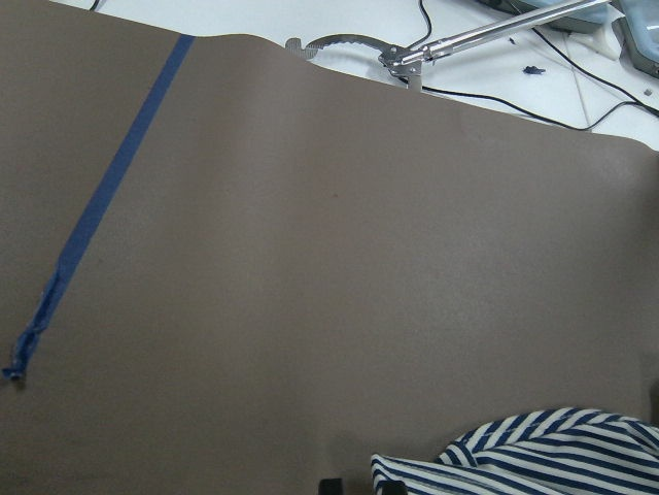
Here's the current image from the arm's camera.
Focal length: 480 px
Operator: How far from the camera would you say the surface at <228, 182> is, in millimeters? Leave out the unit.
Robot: 273
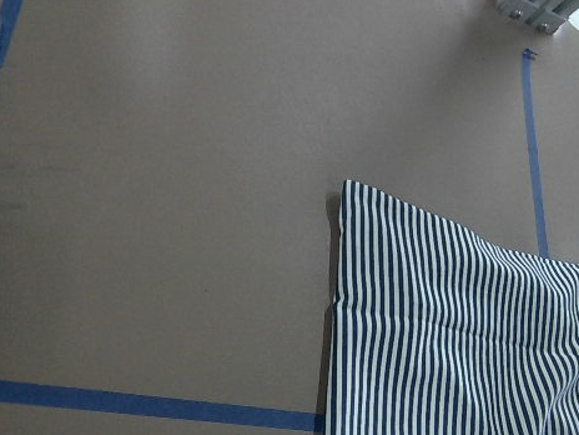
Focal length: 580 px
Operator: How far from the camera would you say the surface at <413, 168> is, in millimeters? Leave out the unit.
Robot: 430
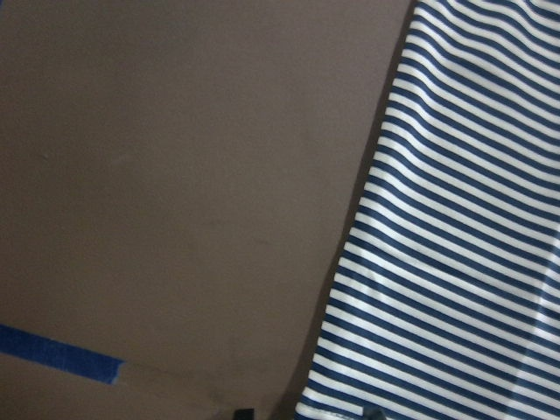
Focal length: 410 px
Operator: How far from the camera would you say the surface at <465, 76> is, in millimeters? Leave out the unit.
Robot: 182
